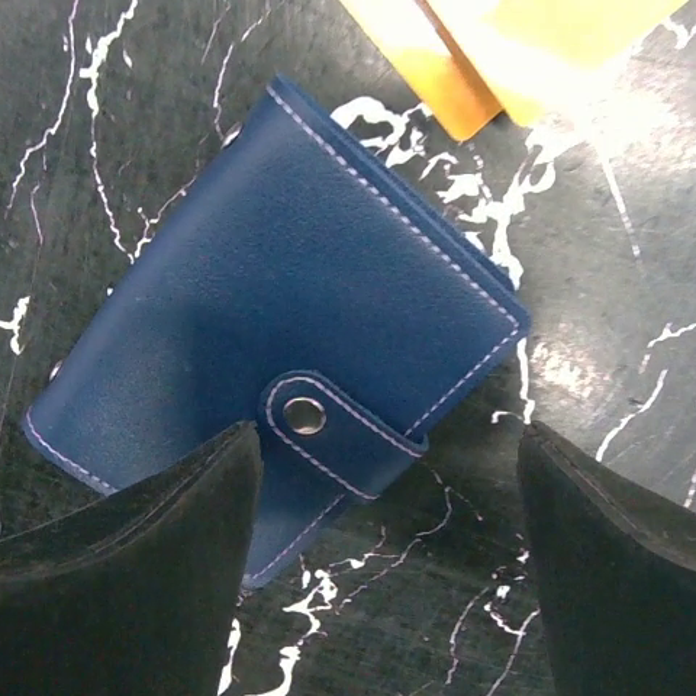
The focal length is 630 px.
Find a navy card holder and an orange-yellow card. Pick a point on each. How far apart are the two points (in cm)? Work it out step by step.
Navy card holder: pixel (311, 315), depth ≈ 14.0 cm
Orange-yellow card: pixel (405, 32), depth ≈ 13.4 cm
Gap in the image plane ≈ 6.4 cm
Depth gap = 14.0 - 13.4 = 0.6 cm
Total distance = sqrt(gap in the image plane^2 + depth gap^2) = sqrt(6.4^2 + 0.6^2) = 6.4 cm
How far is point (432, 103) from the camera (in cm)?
14.0
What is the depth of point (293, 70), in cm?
13.8
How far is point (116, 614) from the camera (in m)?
0.074
